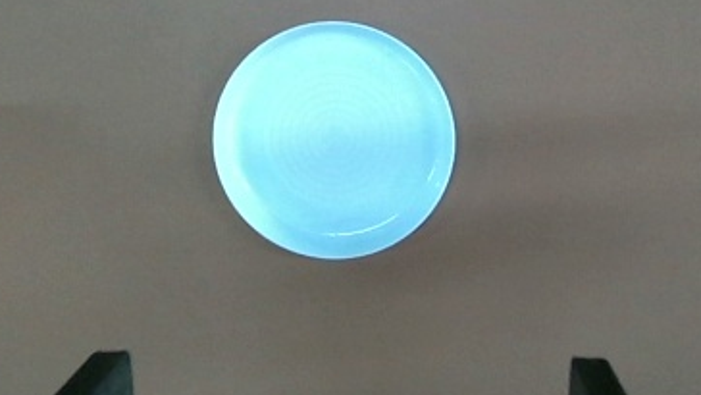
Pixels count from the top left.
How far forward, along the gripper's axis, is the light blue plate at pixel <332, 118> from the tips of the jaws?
Around 42.3 centimetres.
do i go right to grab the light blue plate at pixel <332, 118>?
Nope.
